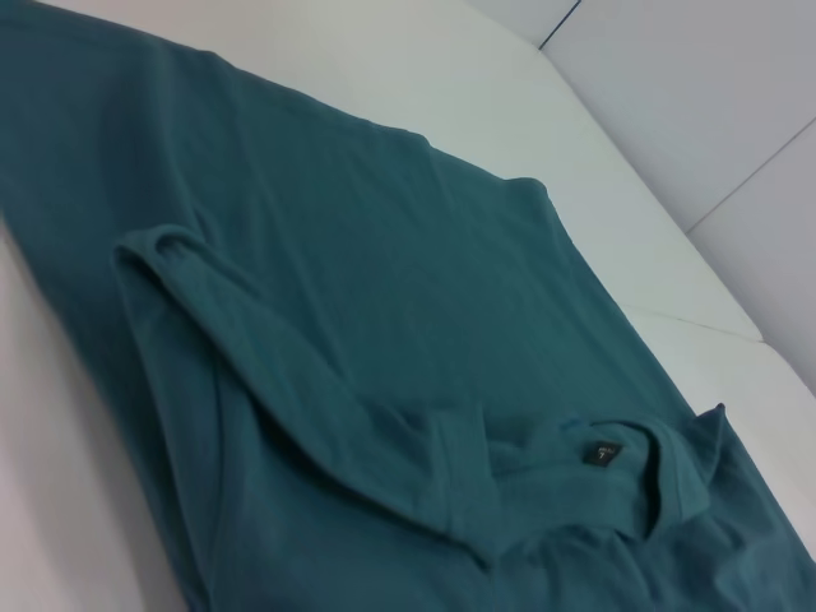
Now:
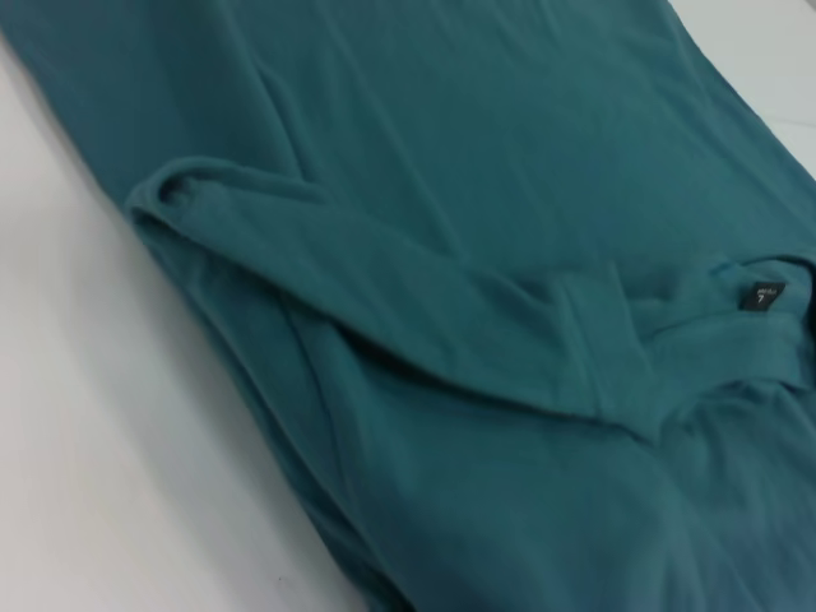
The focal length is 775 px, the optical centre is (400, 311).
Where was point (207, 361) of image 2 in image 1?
[108, 447]
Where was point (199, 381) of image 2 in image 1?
[98, 465]
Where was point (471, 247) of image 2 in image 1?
[359, 379]
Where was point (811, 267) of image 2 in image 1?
[649, 433]
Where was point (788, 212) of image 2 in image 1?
[634, 387]
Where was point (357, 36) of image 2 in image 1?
[281, 187]
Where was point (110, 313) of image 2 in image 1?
[26, 393]
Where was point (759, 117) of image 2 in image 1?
[616, 305]
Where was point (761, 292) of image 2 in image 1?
[602, 450]
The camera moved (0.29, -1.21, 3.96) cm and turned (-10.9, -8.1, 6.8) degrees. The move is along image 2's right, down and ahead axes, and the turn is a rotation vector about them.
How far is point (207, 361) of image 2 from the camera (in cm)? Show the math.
Match in image 1: (108, 447)
Lens distortion: small
Corrected for the turn = (108, 447) rotated by (10.9, 8.1, -6.8) degrees = (240, 321)
Disparity in y = 321 - 361 = -40 px
Pixels from centre = 321 - 311 = 10 px
Depth = (focal length · move down - pixels from centre · move ahead) / disparity = (775 · (-1.21) - 10 · 3.96) / (-40) = (-937.75 - 39.6) / (-40) = -977.35 / (-40) = 24.4 cm
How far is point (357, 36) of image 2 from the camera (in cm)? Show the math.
Match in image 1: (281, 187)
Lens distortion: small
Corrected for the turn = (281, 187) rotated by (10.9, 8.1, -6.8) degrees = (365, 41)
Disparity in x = 365 - 357 = 8 px, too small to triangulate
Depth ≈ 38.9 cm
